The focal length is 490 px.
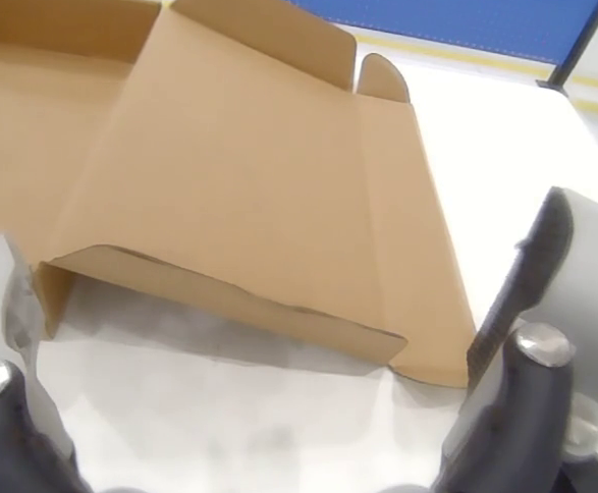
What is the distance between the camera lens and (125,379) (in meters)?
0.276

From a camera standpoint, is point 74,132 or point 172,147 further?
point 74,132

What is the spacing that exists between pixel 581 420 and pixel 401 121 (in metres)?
0.444

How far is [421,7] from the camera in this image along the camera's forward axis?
2.252 metres

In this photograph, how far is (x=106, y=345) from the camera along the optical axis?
286 mm

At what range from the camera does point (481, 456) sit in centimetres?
6.8

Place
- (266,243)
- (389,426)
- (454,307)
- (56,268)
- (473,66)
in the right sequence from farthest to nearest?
1. (473,66)
2. (454,307)
3. (266,243)
4. (389,426)
5. (56,268)

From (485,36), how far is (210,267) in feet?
8.253

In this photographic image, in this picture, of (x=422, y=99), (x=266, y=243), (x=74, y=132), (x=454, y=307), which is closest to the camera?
(x=266, y=243)

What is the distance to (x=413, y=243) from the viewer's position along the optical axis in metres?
0.379

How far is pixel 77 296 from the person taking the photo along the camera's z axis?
302 mm

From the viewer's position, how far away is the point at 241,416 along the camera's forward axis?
27.6cm

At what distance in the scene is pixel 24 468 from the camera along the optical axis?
0.067 metres

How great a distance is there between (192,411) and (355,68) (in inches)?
14.53

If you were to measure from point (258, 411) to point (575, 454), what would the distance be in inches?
8.63

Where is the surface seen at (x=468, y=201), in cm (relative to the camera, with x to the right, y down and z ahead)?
(14.7, -3.9, 43.6)

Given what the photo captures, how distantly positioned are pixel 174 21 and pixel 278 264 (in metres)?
0.265

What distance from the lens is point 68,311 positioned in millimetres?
295

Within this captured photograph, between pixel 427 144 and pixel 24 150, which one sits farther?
pixel 427 144

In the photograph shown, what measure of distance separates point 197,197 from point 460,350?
0.197 metres

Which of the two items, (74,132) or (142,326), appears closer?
(142,326)

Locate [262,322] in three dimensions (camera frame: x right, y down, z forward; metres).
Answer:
(-0.021, 0.039, 0.255)

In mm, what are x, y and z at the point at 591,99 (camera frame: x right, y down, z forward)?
(1518, -762, 2531)
